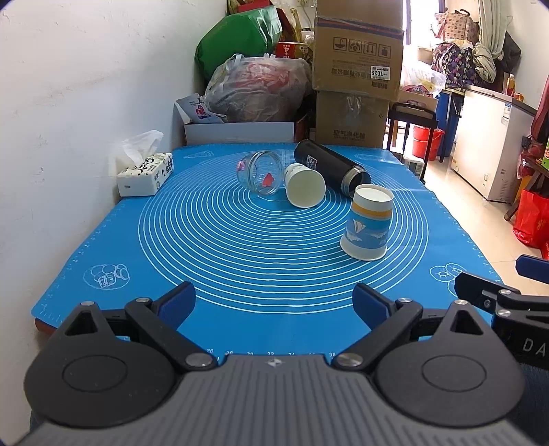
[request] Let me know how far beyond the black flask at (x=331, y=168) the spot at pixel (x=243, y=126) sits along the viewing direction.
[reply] 10.7 inches
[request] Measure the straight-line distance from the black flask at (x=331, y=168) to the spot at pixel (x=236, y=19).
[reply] 27.4 inches
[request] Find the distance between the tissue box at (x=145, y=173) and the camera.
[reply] 17.9 inches
